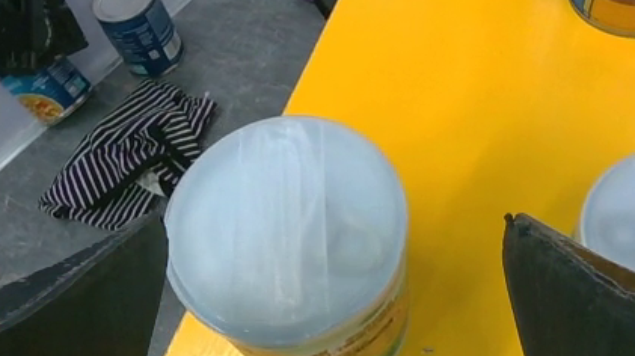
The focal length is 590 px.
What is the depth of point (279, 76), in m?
0.776
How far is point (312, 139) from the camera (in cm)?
18.8
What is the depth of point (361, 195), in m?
0.177
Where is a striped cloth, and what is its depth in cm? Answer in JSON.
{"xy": [133, 157], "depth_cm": 68.3}
